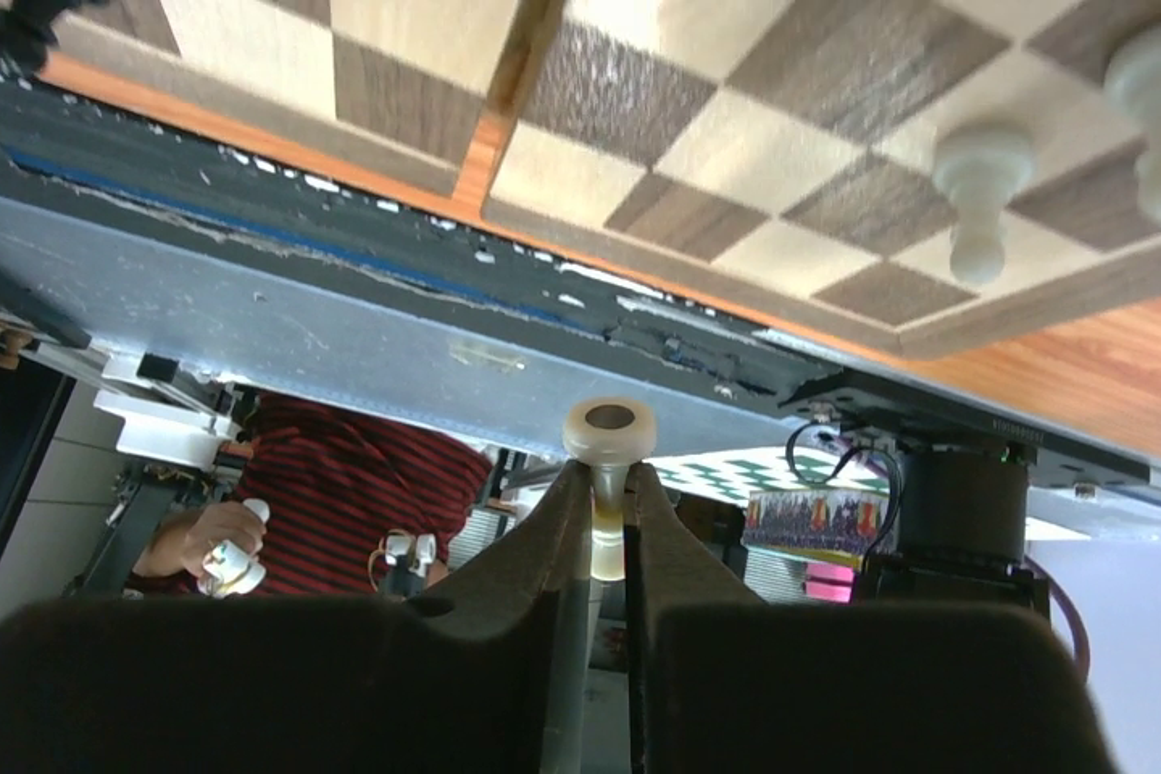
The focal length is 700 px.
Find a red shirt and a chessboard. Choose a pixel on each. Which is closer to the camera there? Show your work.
Red shirt: at (358, 476), depth ≈ 105.1 cm
Chessboard: at (729, 124), depth ≈ 12.2 cm
Compare the depths: 12.2 < 105.1
Answer: chessboard
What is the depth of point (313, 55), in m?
0.128
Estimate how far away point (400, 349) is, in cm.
43.8
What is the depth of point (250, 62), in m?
0.135
